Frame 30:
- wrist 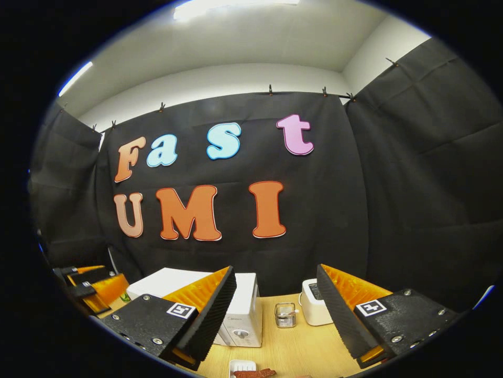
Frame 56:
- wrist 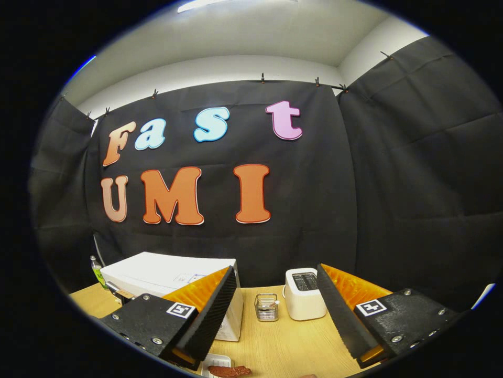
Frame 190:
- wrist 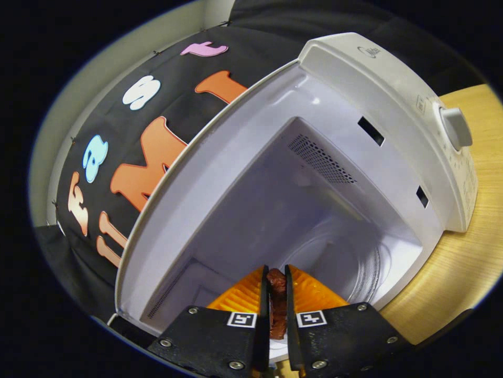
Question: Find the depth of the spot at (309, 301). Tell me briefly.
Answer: Roughly 0.074 m.

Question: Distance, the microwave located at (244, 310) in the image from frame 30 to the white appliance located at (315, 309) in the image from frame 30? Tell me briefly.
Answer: Close to 0.240 m.

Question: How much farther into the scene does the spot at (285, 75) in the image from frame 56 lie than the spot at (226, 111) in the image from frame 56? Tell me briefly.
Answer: Approximately 0.169 m.

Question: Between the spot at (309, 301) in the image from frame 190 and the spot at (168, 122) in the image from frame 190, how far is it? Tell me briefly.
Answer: Around 0.650 m, point to point.

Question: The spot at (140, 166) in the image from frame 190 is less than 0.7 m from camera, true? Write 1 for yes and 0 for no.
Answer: 1

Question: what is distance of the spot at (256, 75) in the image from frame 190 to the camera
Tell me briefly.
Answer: About 0.517 m.

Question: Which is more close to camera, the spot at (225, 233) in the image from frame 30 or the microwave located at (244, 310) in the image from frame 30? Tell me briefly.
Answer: The microwave located at (244, 310) in the image from frame 30 is closer.

